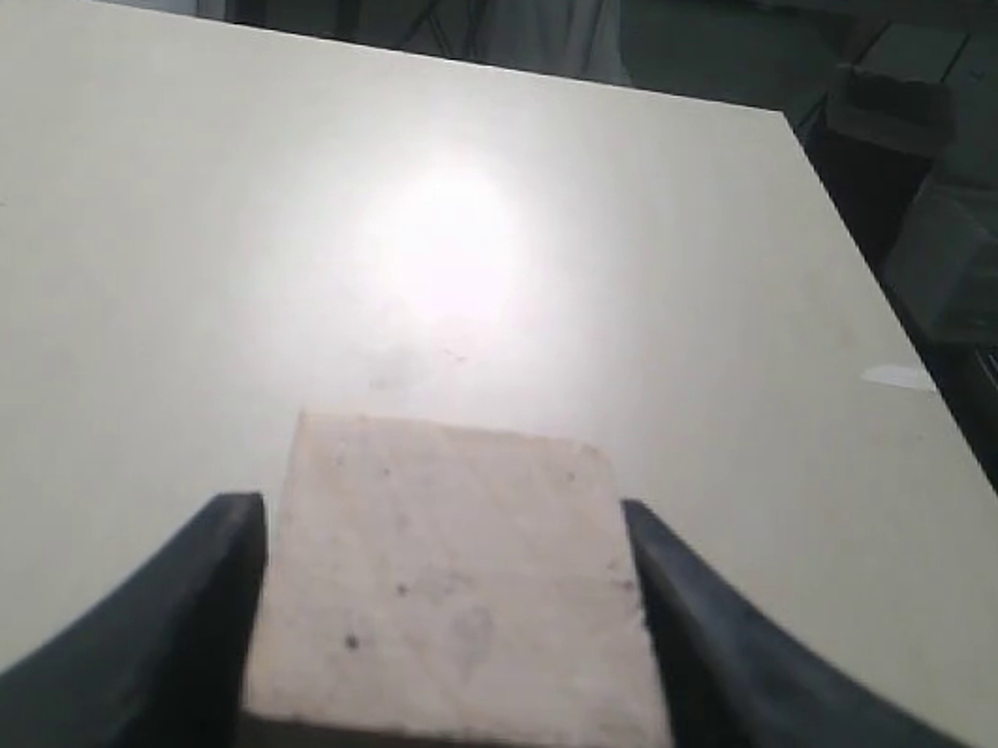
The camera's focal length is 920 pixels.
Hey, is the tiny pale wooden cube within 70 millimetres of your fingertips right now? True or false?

True.

